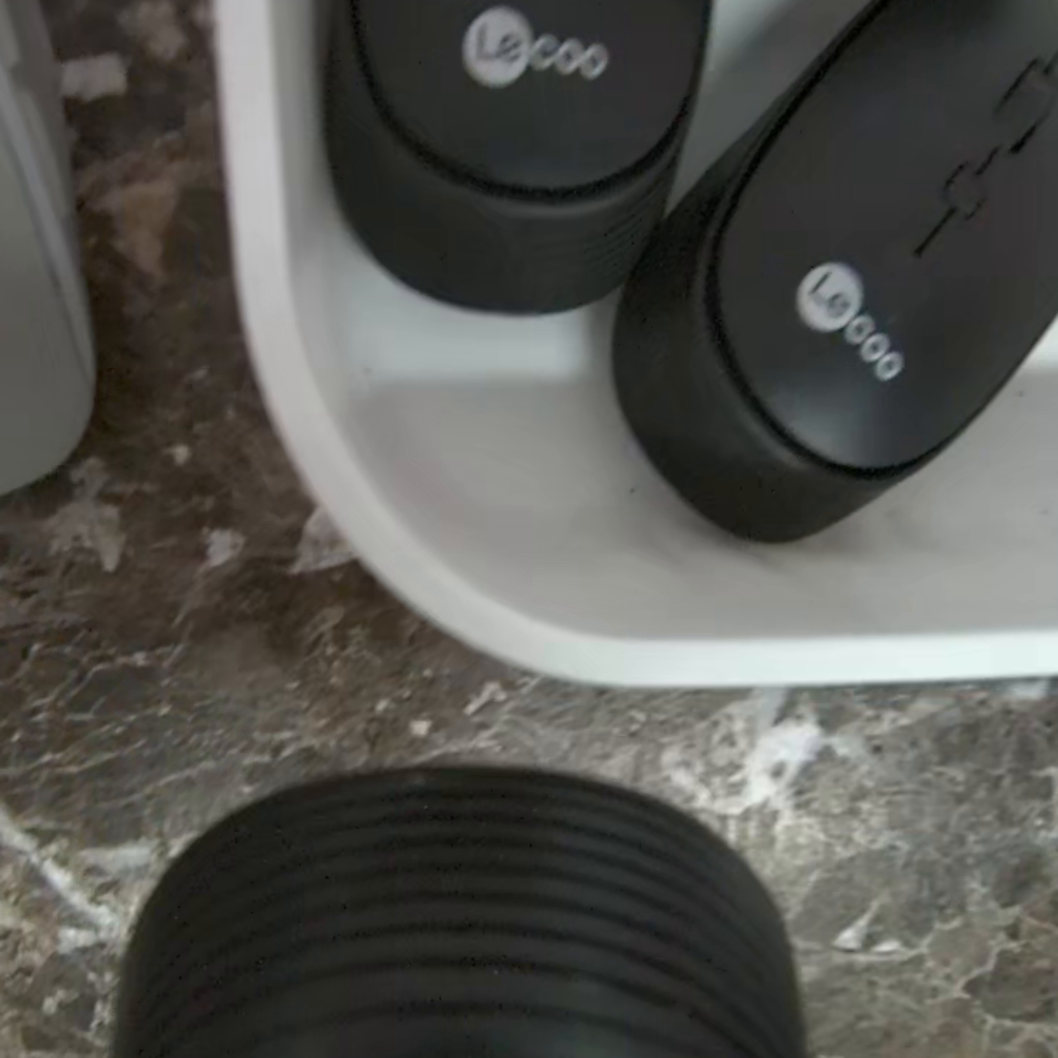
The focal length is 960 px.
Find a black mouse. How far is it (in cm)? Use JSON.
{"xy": [864, 264], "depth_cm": 15.0}
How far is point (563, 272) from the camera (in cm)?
15.1
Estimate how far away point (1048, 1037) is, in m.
0.21
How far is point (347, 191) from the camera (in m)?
0.15
